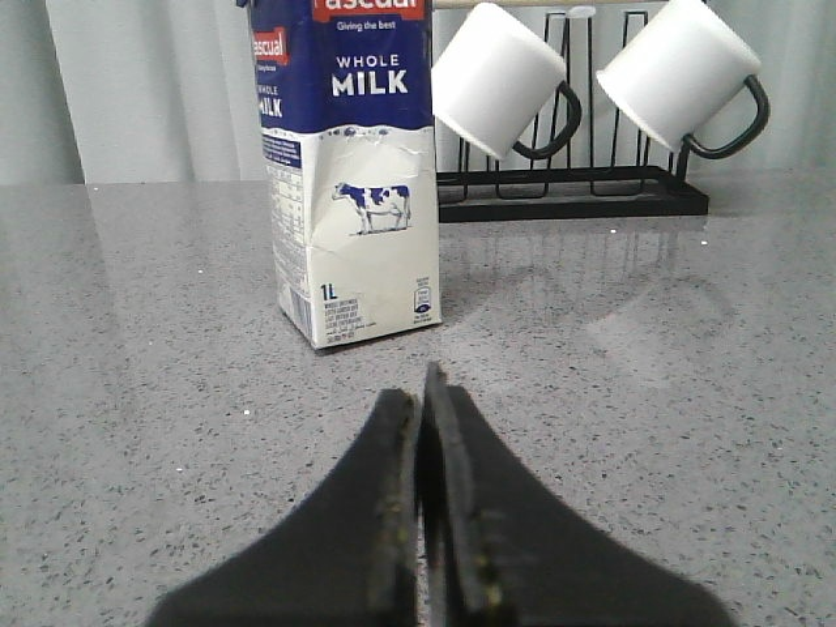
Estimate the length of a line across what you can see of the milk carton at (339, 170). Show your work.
Physical span ≈ 8.5 cm
Edges: (268, 174), (434, 167)
Span in the image = √((434 - 268)² + (174 - 167)²) = 166 px
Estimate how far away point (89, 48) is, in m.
0.66
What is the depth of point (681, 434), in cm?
26.3
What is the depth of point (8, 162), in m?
0.72
